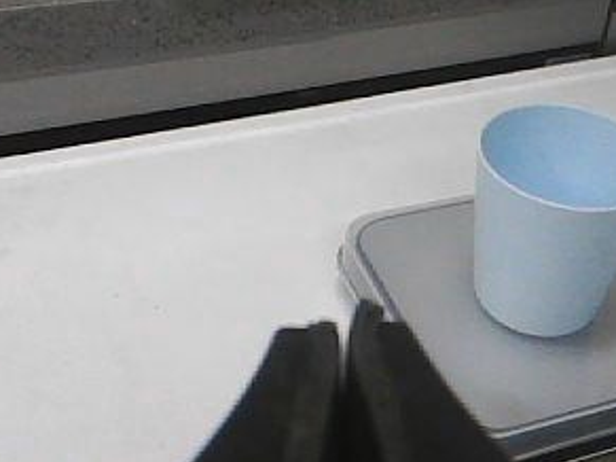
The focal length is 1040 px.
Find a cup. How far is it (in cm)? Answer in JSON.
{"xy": [566, 179], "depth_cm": 46.2}
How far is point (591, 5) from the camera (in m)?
0.723
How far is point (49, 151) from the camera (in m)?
0.611
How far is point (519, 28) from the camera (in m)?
0.712
